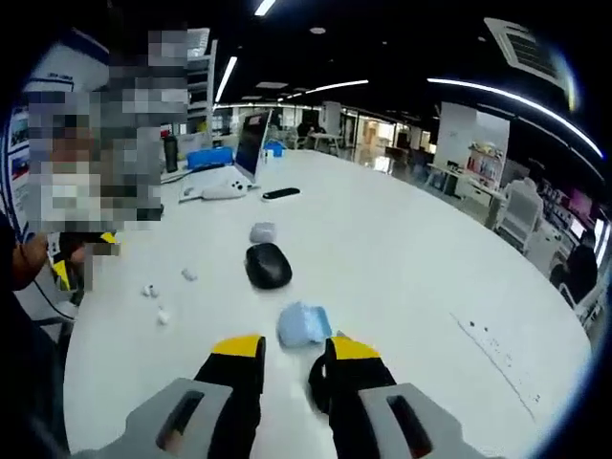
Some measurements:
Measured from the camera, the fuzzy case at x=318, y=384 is 14 cm away.
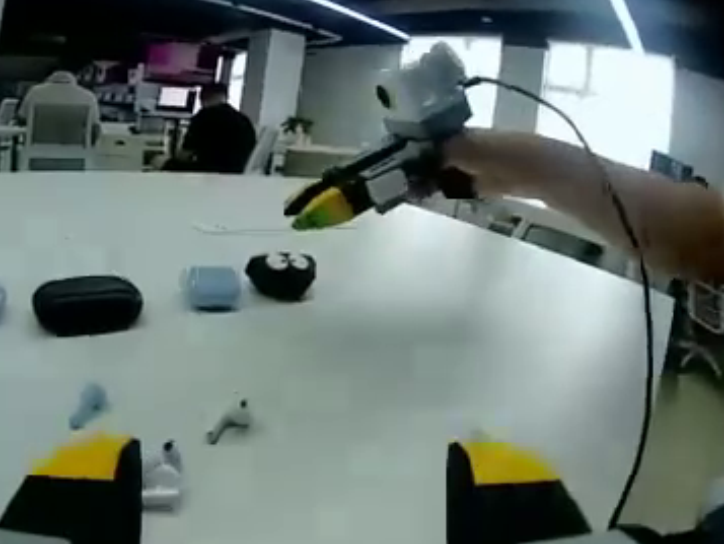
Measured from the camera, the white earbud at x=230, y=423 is 22 cm away.
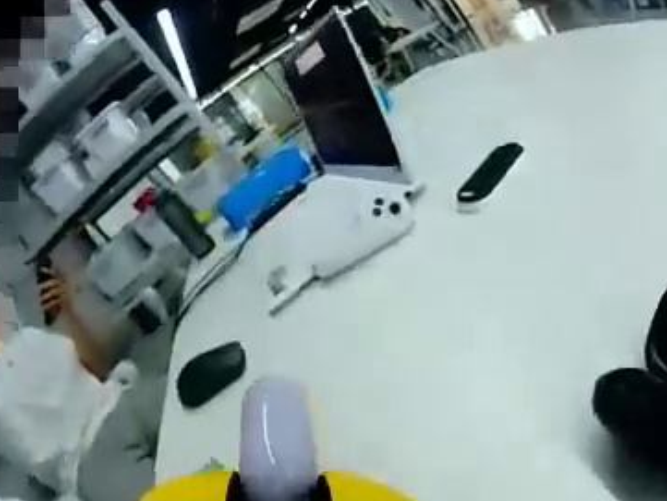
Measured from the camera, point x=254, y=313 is 51 cm away.
